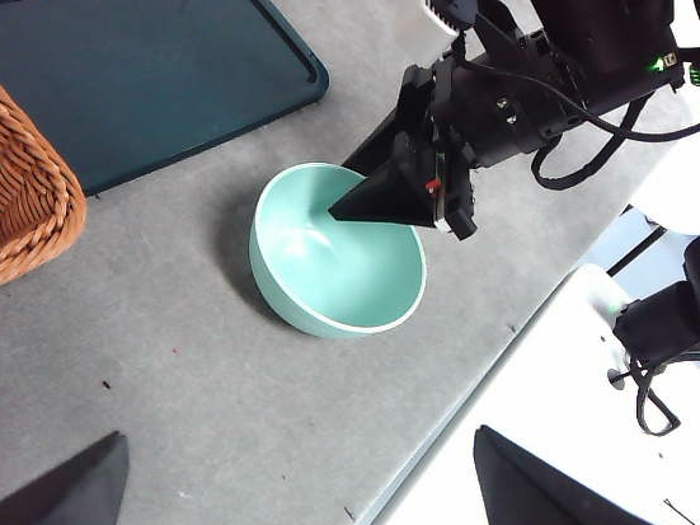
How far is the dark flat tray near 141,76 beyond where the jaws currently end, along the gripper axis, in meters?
The approach depth from the fingertips to the dark flat tray near 141,76 is about 0.339 m.
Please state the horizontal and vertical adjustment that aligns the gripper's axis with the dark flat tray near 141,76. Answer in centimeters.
Aligning the claw with the dark flat tray near 141,76 in the gripper's own frame takes 11.6 cm left and 7.9 cm up.
